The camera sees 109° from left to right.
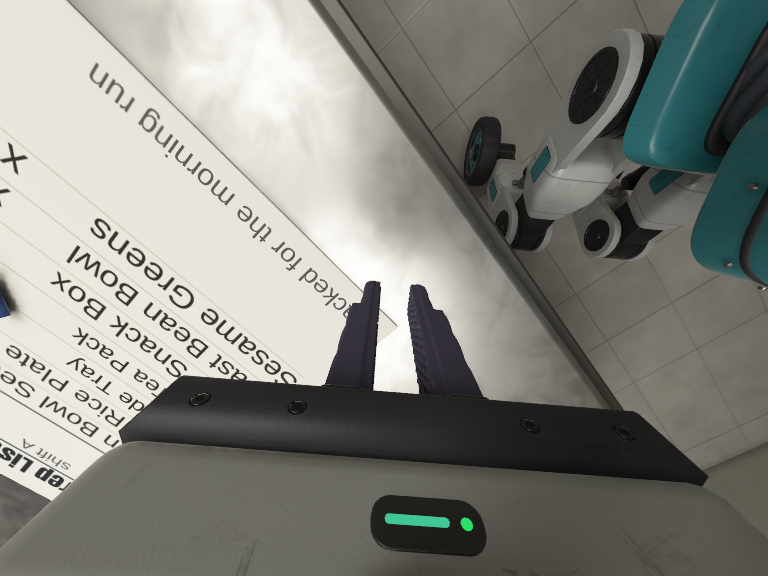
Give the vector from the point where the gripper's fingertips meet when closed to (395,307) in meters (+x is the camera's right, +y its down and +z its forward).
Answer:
(0.005, 0.014, 0.095)

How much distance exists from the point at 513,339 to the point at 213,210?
344 millimetres

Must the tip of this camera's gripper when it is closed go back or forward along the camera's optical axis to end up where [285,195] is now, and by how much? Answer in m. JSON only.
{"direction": "forward", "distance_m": 0.057}

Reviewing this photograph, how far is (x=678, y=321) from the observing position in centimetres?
122.7

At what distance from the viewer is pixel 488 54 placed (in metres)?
0.916

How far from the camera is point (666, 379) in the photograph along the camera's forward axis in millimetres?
1330

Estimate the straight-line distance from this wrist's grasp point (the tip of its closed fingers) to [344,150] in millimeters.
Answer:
146

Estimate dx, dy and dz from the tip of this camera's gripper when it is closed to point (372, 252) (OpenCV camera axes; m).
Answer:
(-0.020, -0.044, 0.074)

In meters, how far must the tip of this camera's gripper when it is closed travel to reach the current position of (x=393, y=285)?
0.087

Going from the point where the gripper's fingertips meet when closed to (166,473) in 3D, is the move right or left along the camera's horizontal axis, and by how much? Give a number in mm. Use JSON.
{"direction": "left", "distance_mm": 47}

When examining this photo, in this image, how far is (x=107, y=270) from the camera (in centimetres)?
28.9

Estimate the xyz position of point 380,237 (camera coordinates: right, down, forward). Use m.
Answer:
(-0.004, -0.051, 0.277)

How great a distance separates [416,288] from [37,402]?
51.1 centimetres

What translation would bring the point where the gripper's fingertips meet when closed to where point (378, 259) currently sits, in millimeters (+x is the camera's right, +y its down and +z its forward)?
(-13, -37, 77)

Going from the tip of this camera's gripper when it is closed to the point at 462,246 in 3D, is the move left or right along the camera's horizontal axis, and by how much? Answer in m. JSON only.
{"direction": "right", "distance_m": 0.072}

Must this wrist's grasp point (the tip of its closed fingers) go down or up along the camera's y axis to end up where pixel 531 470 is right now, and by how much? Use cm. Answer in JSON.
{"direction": "down", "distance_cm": 3.3}

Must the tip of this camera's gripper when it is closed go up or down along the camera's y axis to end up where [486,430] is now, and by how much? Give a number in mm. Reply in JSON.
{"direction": "down", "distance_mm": 27}

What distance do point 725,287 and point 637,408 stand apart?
672mm

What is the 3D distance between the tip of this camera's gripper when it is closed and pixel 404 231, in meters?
0.093

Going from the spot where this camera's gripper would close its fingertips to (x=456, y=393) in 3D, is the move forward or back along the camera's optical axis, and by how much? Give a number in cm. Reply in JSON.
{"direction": "back", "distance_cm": 11.5}
